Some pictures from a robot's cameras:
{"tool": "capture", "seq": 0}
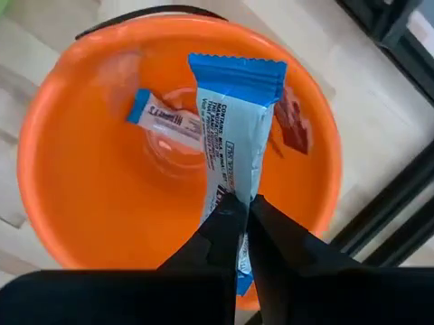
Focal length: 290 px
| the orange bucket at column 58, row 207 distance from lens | 16 centimeters |
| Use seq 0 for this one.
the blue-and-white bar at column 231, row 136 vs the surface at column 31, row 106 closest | the blue-and-white bar at column 231, row 136 |
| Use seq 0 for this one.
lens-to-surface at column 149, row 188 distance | 26 centimeters |
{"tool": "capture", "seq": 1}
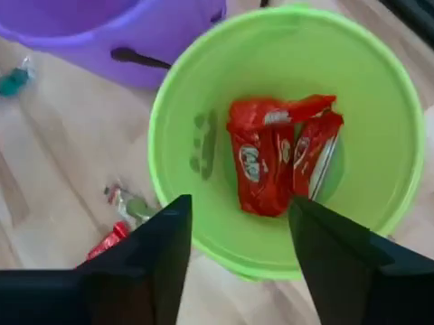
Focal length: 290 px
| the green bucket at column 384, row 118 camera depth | 17 centimeters |
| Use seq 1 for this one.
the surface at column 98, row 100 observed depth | 32 centimeters |
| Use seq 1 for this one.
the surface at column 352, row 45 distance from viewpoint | 16 centimeters |
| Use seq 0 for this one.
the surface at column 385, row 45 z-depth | 24 centimeters |
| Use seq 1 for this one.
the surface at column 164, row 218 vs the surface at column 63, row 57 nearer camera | the surface at column 164, row 218 |
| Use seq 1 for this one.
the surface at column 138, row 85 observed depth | 27 centimeters |
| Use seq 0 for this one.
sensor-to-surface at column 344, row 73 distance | 27 centimeters |
